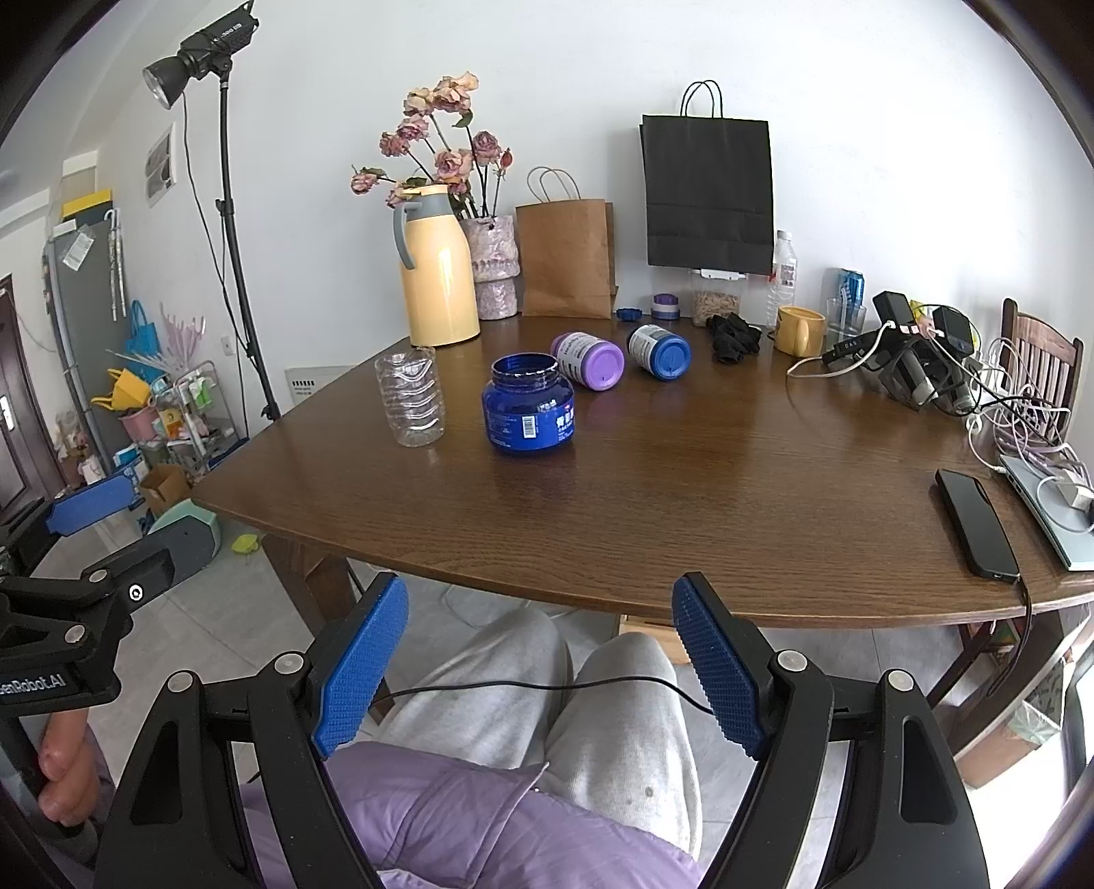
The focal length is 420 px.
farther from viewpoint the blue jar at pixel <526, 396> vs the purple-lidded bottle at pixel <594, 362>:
purple-lidded bottle
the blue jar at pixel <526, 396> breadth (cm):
8.3
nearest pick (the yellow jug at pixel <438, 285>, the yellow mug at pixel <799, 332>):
yellow mug
